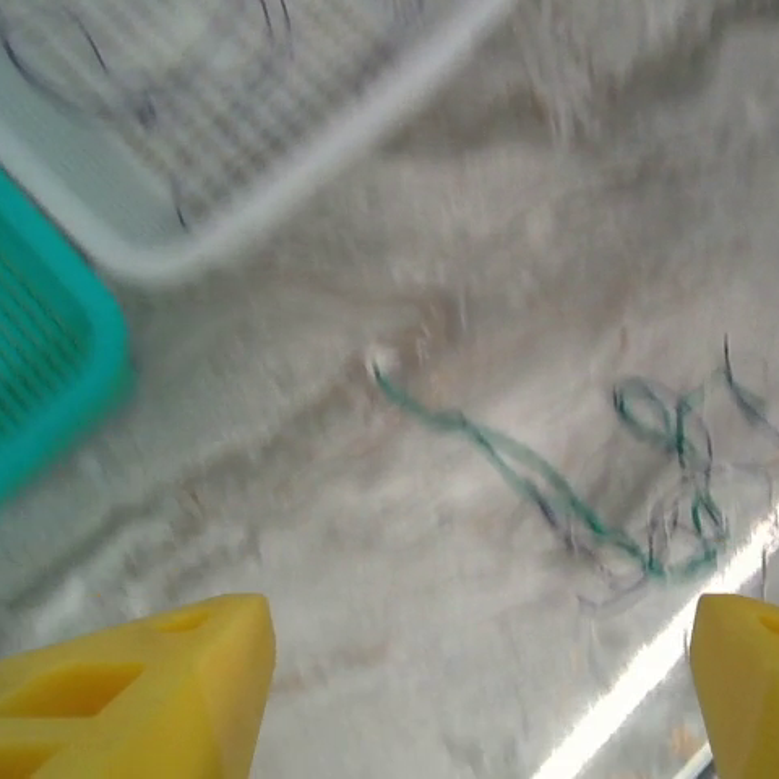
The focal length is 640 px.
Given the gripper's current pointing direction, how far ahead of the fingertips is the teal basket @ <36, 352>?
~276 mm.
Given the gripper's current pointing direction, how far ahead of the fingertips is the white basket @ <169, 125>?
~361 mm.
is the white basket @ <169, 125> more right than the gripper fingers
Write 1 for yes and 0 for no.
0
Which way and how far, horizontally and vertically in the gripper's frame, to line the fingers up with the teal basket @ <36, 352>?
Left: 263 mm, down: 70 mm.
